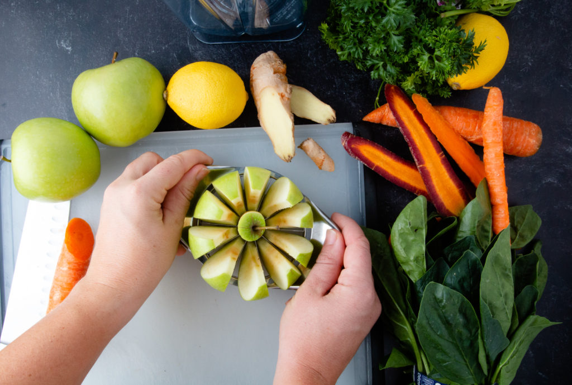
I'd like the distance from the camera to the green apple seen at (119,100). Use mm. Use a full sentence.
Seen from the camera, the green apple seen at (119,100) lies at a depth of 393 millimeters.
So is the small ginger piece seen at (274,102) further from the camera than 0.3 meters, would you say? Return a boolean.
true
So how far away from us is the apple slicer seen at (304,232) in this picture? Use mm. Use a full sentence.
The apple slicer seen at (304,232) appears at a camera distance of 417 millimeters.
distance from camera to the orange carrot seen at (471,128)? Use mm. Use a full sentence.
The camera sees the orange carrot seen at (471,128) at a depth of 444 millimeters.
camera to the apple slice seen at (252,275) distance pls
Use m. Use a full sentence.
Relative to the camera, the apple slice seen at (252,275) sits at a depth of 0.390 meters.
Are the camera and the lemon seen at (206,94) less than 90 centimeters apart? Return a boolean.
true
